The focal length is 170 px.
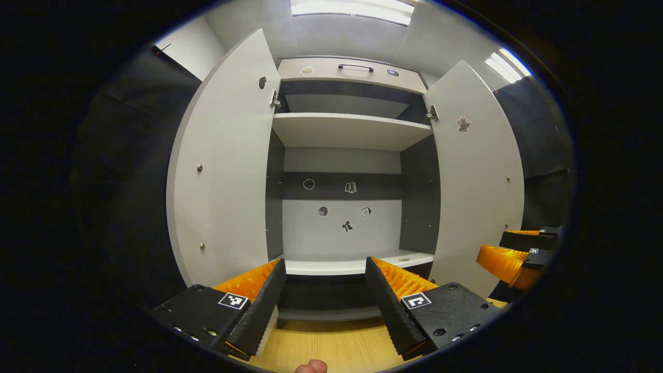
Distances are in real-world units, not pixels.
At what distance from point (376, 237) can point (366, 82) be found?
2.061 ft

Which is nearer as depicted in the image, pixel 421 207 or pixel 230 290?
pixel 230 290

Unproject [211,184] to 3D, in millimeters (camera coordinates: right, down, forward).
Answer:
(-138, -5, 157)

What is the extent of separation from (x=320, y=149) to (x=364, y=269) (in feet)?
1.647

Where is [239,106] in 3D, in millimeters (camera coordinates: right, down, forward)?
(-139, -142, 195)

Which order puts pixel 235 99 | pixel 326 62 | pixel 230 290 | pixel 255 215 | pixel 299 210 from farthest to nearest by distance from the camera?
1. pixel 299 210
2. pixel 326 62
3. pixel 255 215
4. pixel 235 99
5. pixel 230 290

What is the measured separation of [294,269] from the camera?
0.337 m

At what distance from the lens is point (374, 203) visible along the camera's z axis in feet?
2.075

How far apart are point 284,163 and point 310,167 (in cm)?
10.2

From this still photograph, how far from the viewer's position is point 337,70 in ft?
1.208

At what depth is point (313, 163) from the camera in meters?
0.630

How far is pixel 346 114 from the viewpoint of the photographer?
376 mm

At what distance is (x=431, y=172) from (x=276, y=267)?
47.6 centimetres

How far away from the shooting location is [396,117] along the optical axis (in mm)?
602

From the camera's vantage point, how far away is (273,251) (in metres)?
0.456

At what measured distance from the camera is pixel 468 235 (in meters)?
0.249

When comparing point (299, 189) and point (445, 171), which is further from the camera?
point (299, 189)

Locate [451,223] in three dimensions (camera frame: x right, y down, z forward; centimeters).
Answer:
(29.4, 9.6, 31.6)

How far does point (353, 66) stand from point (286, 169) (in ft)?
1.602

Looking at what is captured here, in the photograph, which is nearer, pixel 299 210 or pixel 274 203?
pixel 274 203

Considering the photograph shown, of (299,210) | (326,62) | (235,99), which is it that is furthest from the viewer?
(299,210)

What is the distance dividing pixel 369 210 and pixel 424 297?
57.9 cm

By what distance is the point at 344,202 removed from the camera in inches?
24.70
